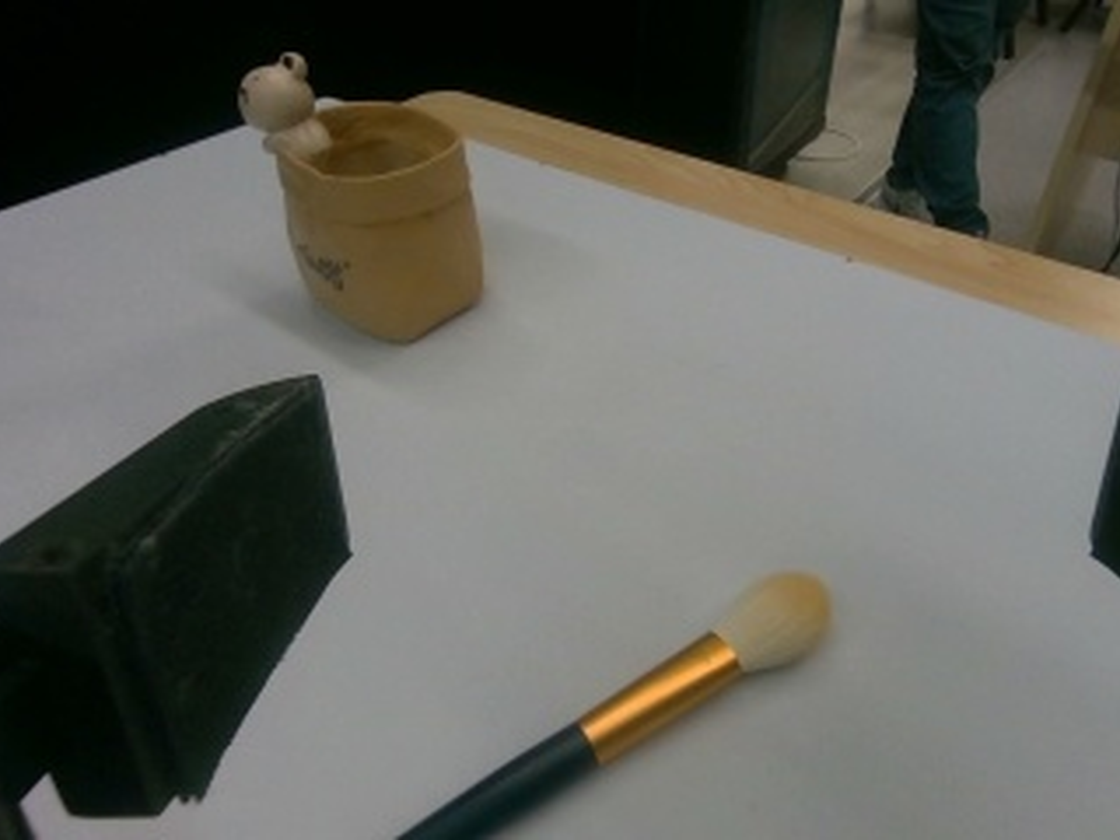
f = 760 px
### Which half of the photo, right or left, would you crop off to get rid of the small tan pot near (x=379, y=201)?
Left.

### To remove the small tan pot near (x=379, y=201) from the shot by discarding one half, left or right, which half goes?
Left.

